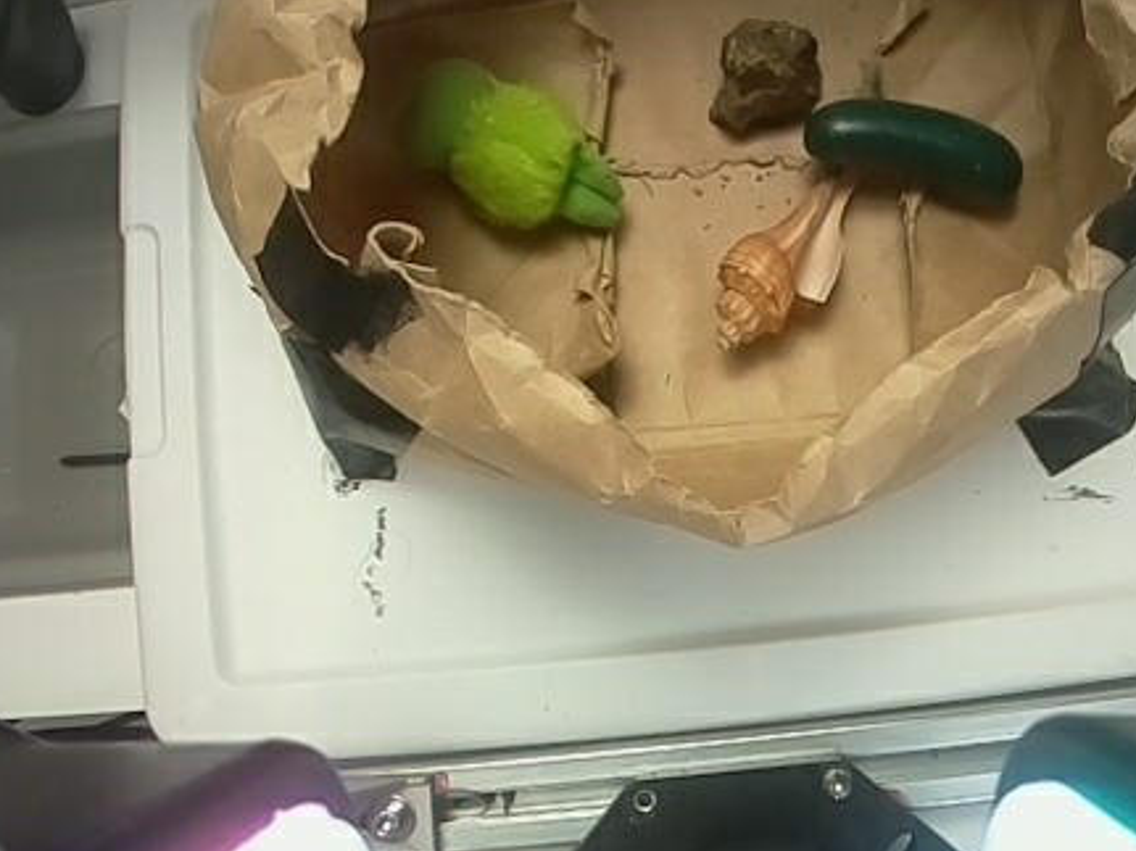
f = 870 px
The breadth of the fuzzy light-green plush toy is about 4.3 cm.
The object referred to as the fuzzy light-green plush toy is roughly 7.4 cm long.
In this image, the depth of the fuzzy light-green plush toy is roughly 26.6 cm.
